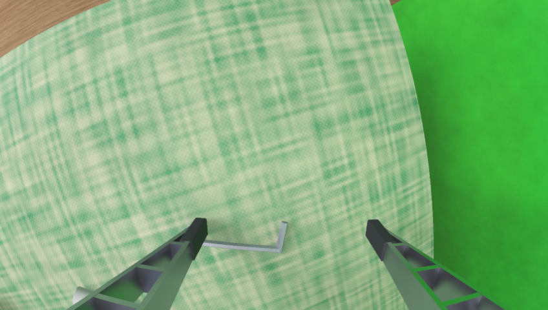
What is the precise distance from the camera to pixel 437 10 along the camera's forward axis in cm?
23.8

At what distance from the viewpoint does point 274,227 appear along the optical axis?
151 millimetres

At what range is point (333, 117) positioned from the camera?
153 mm

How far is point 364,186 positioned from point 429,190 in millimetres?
64

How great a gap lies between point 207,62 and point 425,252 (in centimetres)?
21.5

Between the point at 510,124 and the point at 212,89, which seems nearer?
the point at 212,89

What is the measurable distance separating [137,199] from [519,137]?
333 millimetres

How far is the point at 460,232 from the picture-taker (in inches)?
12.09

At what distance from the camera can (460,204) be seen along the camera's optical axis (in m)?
0.30

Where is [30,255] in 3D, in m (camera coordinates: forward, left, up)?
(0.113, 0.159, -0.065)

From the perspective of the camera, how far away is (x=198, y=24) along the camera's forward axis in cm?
12.8

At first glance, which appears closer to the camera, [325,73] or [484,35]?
[325,73]

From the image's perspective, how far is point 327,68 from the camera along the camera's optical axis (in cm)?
14.9

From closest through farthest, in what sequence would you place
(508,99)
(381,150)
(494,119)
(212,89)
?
1. (212,89)
2. (381,150)
3. (508,99)
4. (494,119)

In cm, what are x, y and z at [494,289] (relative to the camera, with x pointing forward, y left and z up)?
(24.7, -30.5, -18.7)

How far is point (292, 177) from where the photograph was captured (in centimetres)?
15.0

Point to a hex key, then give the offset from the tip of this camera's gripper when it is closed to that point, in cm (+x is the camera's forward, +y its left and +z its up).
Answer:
(252,247), offset (0.9, 2.0, -1.3)

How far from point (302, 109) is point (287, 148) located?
0.078 feet
